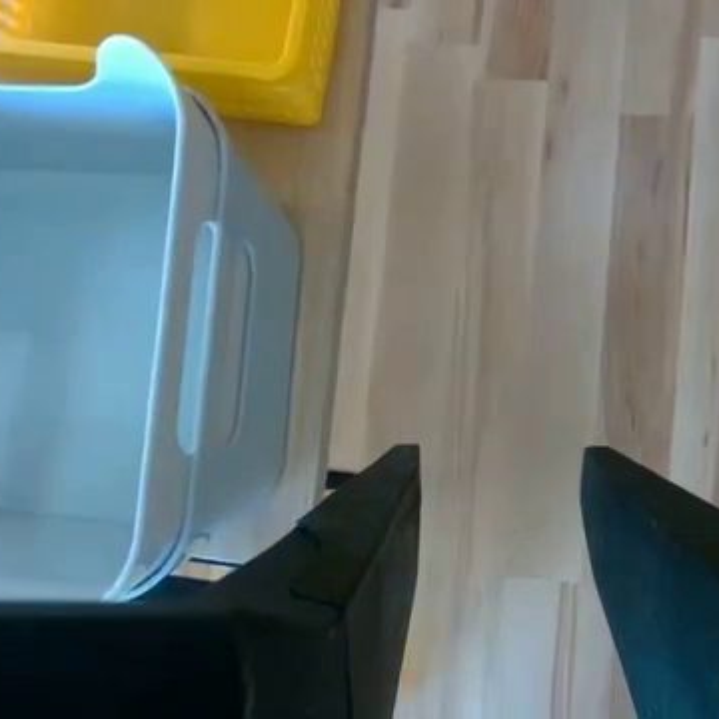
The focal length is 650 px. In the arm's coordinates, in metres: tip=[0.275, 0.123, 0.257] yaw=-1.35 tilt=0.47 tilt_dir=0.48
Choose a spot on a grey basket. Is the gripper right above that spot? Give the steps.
Grey basket: at (10, 342)
Going straight down, the gripper lands at: (534, 444)
Offset right in the image ≈ -0.203 m
Offset up in the image ≈ 0.044 m
Image right, in the arm's axes = (cos(yaw), sin(yaw)) = (cos(-1.35), sin(-1.35)) = (0.219, -0.976)
Image up, in the arm's axes = (-sin(yaw), cos(yaw)) = (0.976, 0.219)
Move = offset right × image right + offset up × image up = -0.203 × (0.219, -0.976) + 0.044 × (0.976, 0.219) = (-0.002, 0.208) m
Goal = tip + move = (0.275, 0.123) + (-0.002, 0.208) = (0.273, 0.331) m
Distance to move = √((-0.002)² + 0.208²) = 0.208 m
Lined up (within 0.02 m)? 0.208 ≥ 0.02, so no
